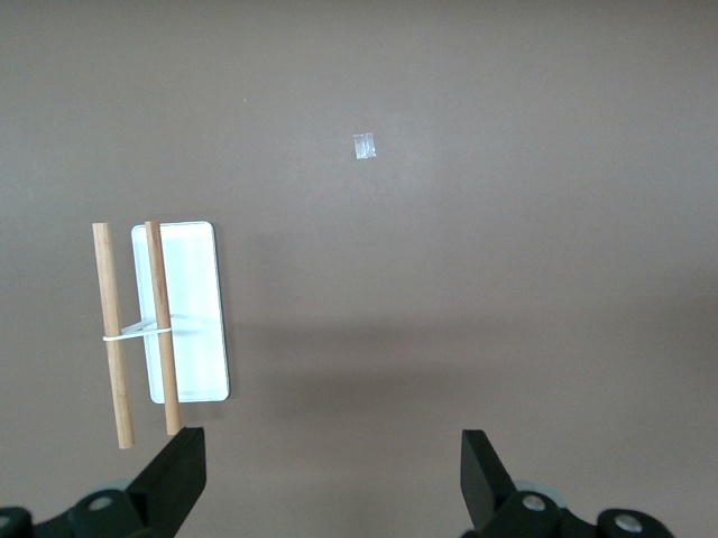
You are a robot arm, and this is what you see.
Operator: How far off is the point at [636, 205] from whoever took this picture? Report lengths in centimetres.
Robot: 54.2
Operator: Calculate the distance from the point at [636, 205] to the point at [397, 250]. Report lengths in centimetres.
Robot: 30.5
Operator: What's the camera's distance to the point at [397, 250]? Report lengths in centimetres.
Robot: 55.8
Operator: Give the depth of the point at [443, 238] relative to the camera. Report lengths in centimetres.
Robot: 55.4
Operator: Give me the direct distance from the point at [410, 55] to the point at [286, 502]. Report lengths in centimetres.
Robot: 61.3
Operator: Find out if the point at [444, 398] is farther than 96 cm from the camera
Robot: No.
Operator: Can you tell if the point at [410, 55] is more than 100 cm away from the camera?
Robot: No.
